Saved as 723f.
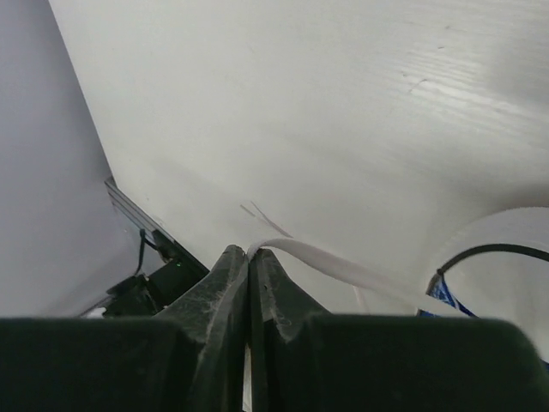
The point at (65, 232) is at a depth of 738 millimeters.
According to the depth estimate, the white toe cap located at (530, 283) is 154 millimeters from the camera.
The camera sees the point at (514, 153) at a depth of 171 millimeters.
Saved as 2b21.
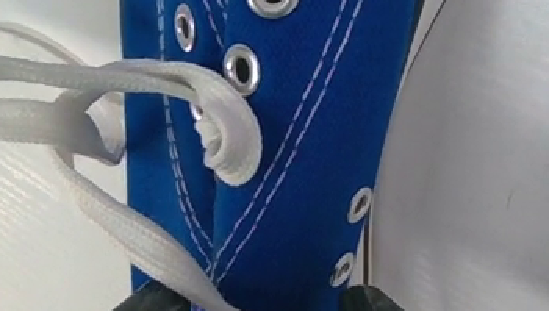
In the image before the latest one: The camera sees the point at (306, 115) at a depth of 252 millimeters.
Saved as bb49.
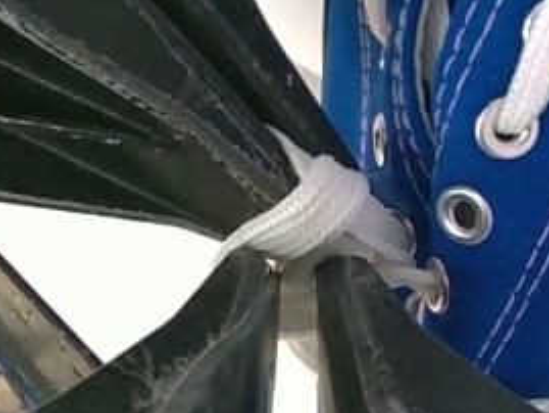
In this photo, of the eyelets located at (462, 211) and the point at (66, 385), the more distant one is the point at (66, 385).
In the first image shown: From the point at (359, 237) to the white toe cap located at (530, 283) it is 129 millimeters.
